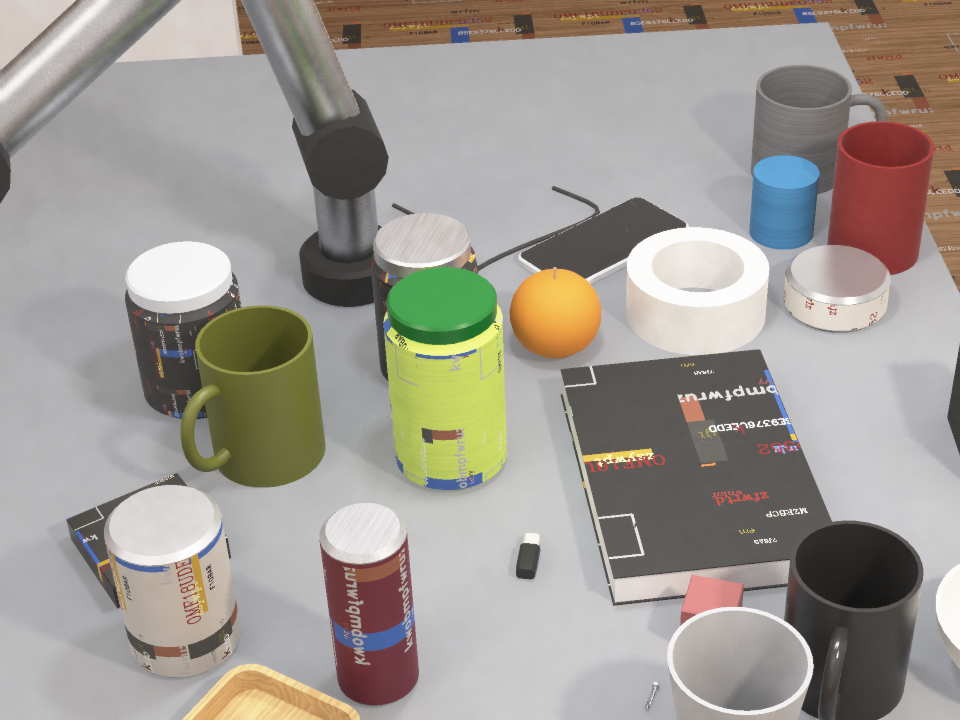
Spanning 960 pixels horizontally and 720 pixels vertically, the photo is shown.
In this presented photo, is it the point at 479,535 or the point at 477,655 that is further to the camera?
the point at 479,535

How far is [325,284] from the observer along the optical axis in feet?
4.657

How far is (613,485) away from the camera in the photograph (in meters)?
1.200

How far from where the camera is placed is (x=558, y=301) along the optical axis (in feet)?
4.335

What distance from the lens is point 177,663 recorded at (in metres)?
1.091

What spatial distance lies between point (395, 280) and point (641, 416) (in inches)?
8.31

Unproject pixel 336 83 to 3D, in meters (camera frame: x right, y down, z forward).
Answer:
(-0.113, -0.218, 1.328)

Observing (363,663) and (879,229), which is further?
(879,229)

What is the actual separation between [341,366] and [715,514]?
35.3 cm

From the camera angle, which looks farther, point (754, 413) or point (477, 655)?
point (754, 413)

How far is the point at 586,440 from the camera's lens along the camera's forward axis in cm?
124.1

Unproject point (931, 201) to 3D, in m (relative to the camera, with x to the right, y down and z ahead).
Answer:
(0.865, -0.304, 3.229)

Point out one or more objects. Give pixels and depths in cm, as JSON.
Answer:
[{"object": "cylinder", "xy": [783, 202], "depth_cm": 144.9}, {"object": "plug", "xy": [528, 556], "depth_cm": 116.9}]

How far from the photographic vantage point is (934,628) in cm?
111.5

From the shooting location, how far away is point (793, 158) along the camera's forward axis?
4.857 ft

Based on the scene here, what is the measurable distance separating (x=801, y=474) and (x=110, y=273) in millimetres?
644

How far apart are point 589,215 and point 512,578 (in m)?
0.470

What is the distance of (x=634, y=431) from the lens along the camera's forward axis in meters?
1.247
